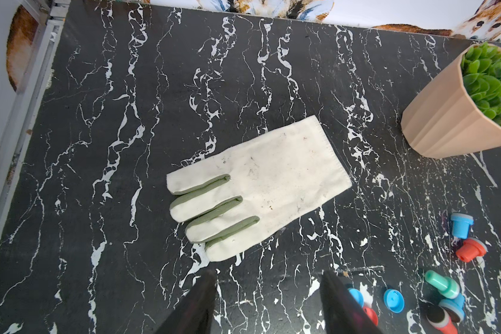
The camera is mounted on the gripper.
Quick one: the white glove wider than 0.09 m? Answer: yes
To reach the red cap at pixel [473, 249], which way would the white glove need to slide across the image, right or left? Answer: right
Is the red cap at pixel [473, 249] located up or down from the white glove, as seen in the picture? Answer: down
